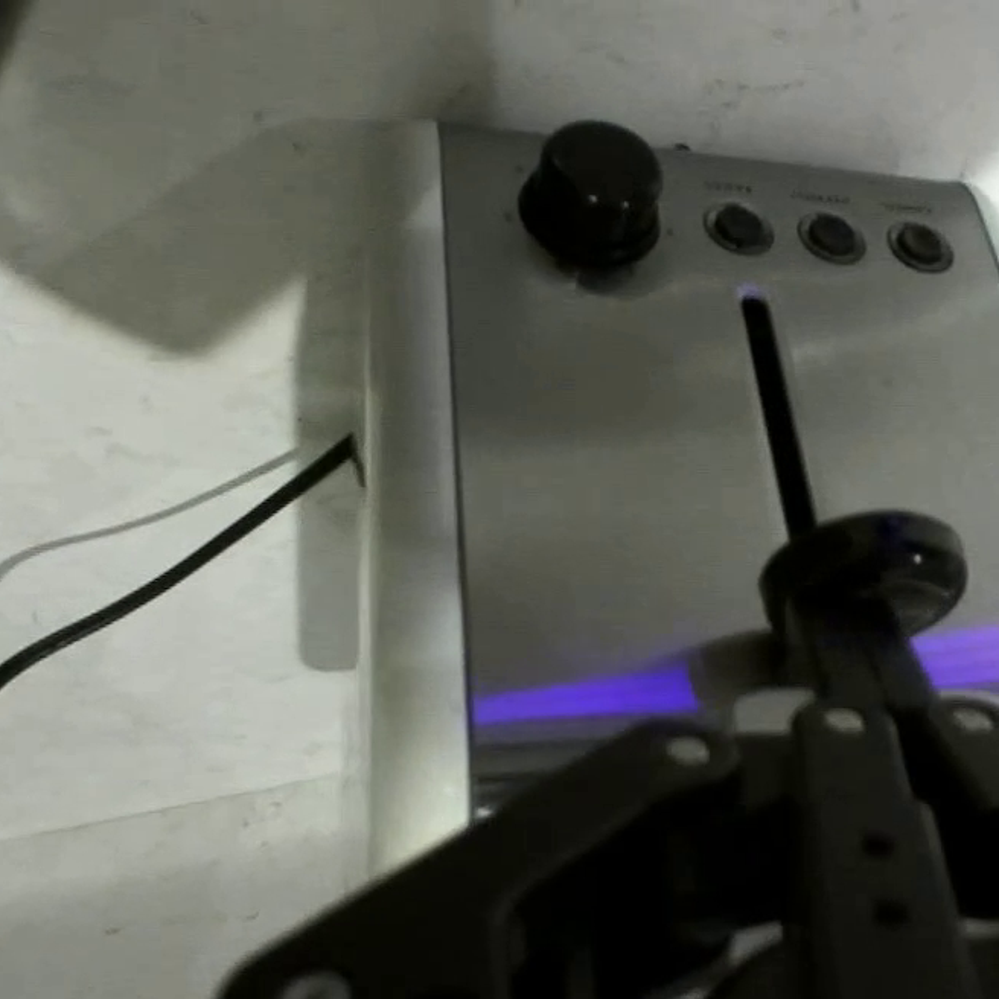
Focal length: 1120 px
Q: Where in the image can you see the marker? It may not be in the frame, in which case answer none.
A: none
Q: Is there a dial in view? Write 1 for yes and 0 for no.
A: 1
